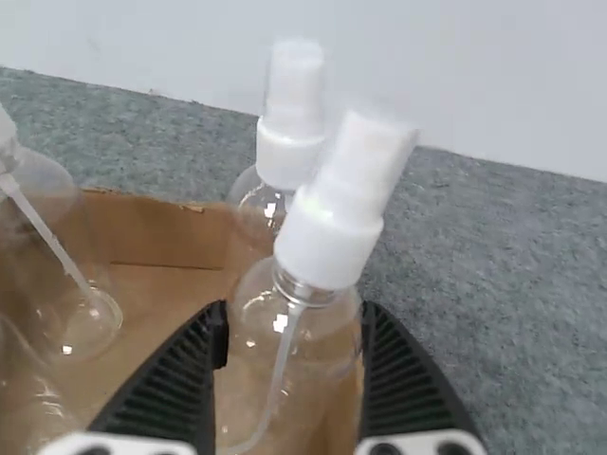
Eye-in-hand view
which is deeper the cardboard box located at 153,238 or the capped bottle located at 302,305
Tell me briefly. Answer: Looks like the cardboard box.
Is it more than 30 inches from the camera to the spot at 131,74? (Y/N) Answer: N
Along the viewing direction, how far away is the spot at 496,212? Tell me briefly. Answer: 12.3 inches from the camera.
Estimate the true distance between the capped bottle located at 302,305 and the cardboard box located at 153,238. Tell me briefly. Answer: Around 5.2 inches.
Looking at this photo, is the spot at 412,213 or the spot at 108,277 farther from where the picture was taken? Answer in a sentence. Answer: The spot at 412,213 is farther.
